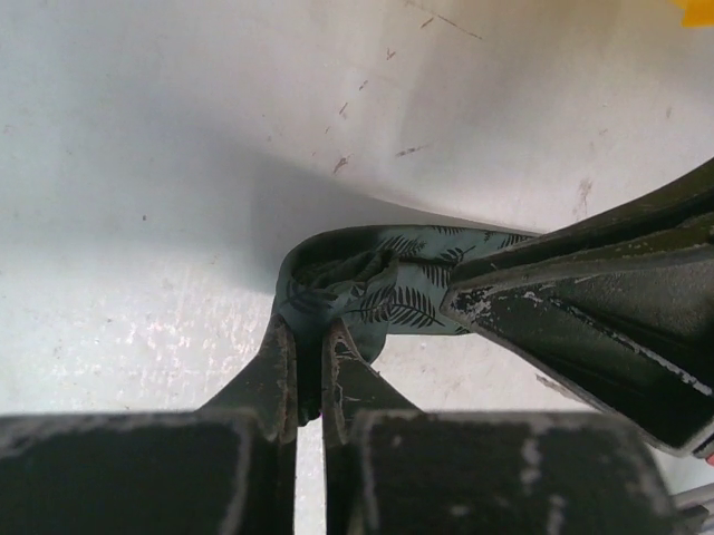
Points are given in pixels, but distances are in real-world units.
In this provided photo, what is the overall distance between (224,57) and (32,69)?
5.4 cm

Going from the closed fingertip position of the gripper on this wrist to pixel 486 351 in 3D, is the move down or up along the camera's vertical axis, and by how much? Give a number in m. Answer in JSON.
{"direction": "down", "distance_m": 0.029}

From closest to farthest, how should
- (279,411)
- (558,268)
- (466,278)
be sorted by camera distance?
(279,411) → (558,268) → (466,278)

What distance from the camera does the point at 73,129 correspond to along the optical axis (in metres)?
0.13

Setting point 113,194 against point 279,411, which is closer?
point 279,411

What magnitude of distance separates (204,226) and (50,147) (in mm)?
52

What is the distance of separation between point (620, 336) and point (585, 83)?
0.15m

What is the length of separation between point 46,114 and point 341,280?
9.9 centimetres

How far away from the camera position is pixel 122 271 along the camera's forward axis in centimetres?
15.3

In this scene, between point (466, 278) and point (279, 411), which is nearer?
point (279, 411)

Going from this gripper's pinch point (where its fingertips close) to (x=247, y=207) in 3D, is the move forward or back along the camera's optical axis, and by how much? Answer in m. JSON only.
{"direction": "forward", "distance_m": 0.020}

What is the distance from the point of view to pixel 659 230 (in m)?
0.14

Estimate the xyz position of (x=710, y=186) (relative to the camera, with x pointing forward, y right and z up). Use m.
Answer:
(0.140, 0.098, 0.022)

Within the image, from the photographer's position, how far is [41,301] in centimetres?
14.3

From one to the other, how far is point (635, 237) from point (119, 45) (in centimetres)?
16.0

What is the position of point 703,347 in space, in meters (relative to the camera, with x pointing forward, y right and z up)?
(0.139, 0.096, -0.022)

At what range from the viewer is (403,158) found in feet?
0.65

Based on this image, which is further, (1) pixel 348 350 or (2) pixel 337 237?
(2) pixel 337 237

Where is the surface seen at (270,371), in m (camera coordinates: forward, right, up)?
(0.095, -0.017, -0.021)

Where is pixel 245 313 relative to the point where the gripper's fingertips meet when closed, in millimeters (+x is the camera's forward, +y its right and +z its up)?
(35, -30, 0)

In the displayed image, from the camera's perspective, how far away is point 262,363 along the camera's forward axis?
0.10m

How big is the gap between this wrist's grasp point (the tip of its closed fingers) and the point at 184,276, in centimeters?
5.2

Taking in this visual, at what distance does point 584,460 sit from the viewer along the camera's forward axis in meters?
0.03

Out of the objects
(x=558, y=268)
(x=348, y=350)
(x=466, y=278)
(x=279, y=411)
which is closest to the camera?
(x=279, y=411)

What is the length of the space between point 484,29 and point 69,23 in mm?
151

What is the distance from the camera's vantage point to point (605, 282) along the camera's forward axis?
0.464ft

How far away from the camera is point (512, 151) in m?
0.23
